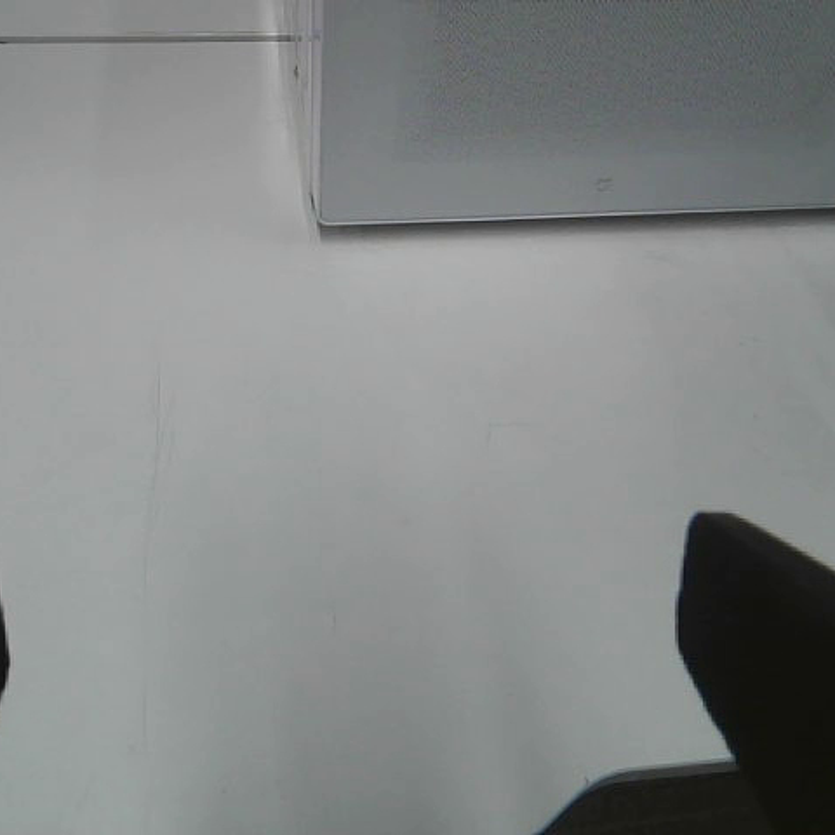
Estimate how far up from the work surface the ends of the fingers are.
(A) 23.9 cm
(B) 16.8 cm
(A)
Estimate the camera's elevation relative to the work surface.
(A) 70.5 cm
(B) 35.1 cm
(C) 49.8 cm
(B)
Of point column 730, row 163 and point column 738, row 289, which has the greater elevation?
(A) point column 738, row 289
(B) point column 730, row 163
(B)
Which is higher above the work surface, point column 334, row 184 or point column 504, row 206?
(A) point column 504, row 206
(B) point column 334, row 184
(B)
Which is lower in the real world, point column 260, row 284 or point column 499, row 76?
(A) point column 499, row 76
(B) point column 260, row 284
(B)
